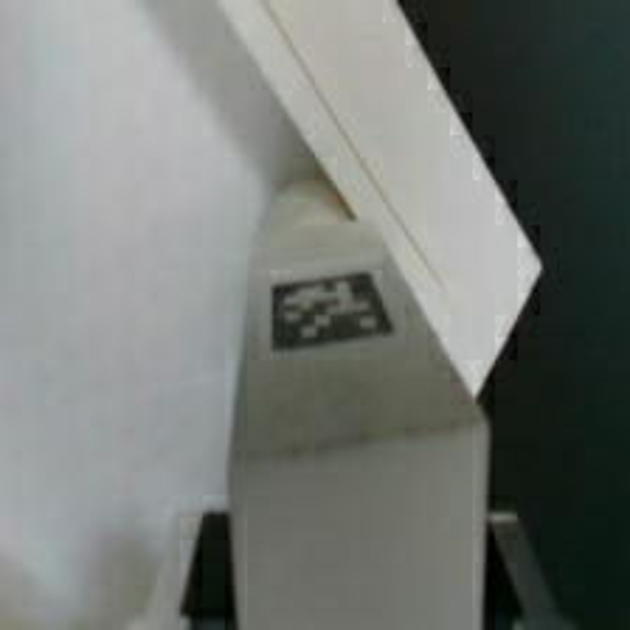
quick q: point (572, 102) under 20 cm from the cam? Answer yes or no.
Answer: yes
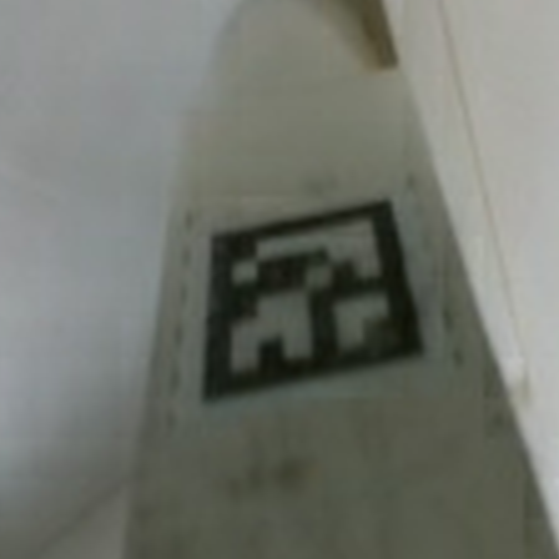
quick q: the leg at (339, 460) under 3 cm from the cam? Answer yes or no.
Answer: no
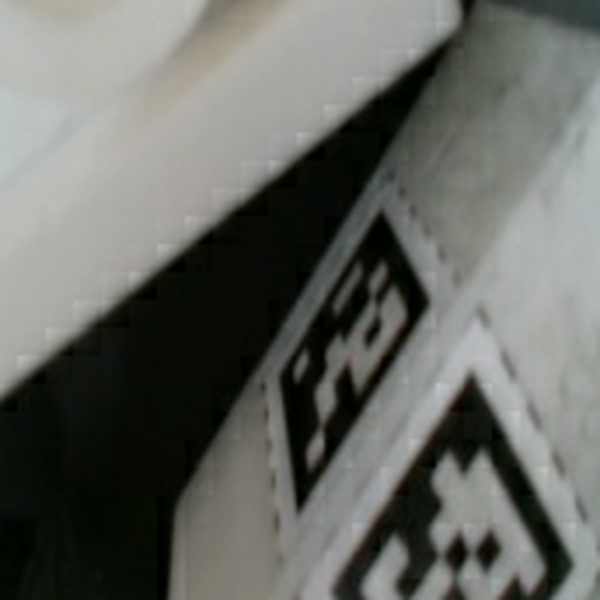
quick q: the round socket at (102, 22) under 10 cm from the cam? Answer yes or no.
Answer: yes
